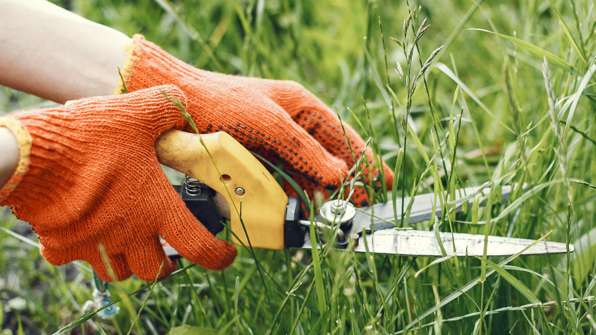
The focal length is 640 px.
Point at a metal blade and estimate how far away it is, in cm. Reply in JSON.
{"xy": [450, 245], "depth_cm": 41.1}
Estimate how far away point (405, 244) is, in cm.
40.9
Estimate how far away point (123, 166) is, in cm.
41.1
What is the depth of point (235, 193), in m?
0.427
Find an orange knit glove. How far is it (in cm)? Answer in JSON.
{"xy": [263, 120], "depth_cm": 45.2}
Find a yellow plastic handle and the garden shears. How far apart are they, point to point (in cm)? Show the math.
Yellow plastic handle: at (231, 182), depth: about 42.4 cm
Garden shears: at (285, 216), depth: about 42.5 cm
Difference in the image plane: about 4.2 cm
Depth difference = 42.5 - 42.4 = 0.1 cm
Straight-line distance = sqrt(difference in the image plane^2 + depth difference^2) = sqrt(4.2^2 + 0.1^2) = 4.2 cm
